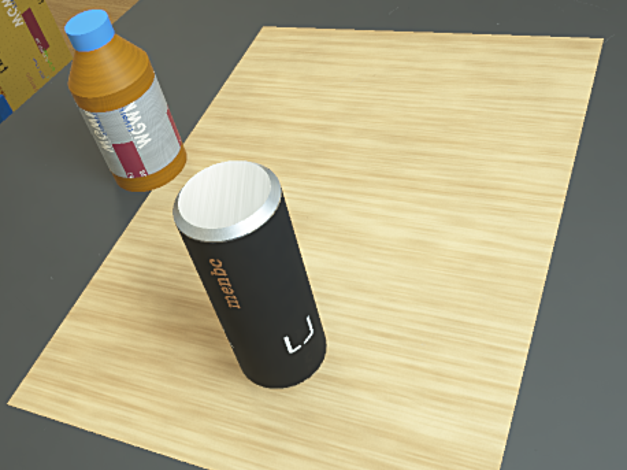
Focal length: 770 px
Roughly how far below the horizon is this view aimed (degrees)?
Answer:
46
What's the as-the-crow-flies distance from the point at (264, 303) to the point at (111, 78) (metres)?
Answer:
0.223
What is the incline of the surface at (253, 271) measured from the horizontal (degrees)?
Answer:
90
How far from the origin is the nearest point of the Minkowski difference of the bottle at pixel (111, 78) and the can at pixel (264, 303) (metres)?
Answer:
0.164
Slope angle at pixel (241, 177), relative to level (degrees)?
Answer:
0
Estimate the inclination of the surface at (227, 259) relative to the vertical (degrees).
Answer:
0
